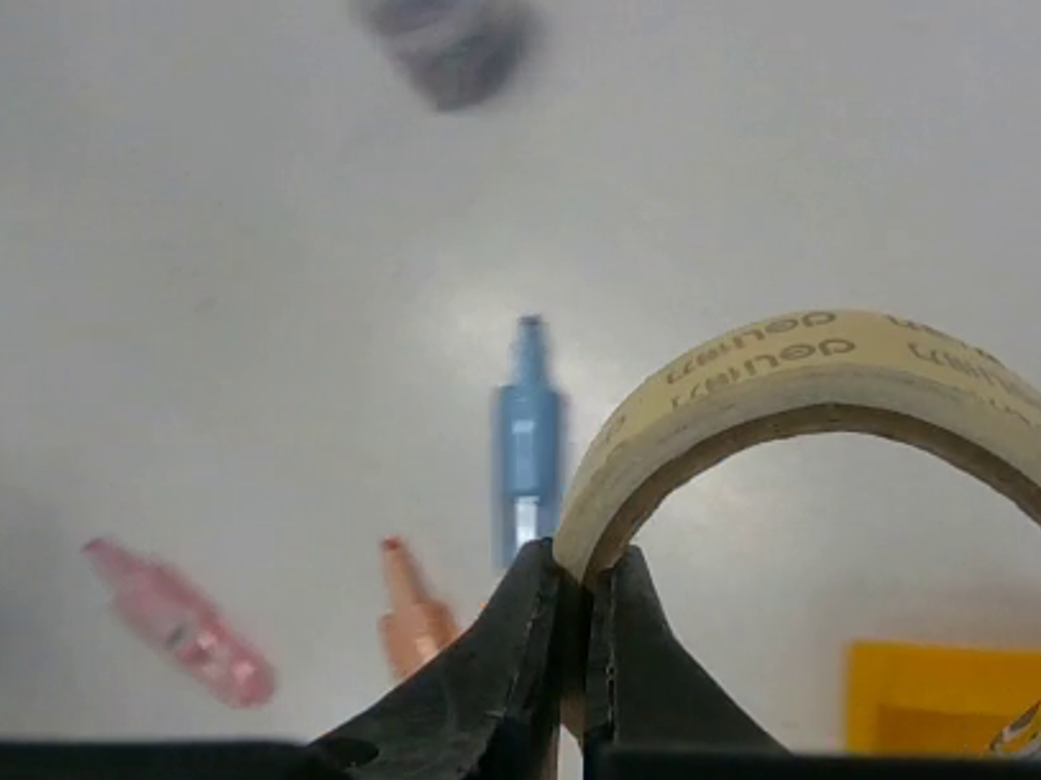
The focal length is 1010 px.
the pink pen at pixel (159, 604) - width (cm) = 3.2
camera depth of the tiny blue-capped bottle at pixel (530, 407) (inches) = 16.6
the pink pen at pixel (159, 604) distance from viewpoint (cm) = 45.3
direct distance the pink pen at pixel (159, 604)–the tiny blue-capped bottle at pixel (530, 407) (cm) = 19.6
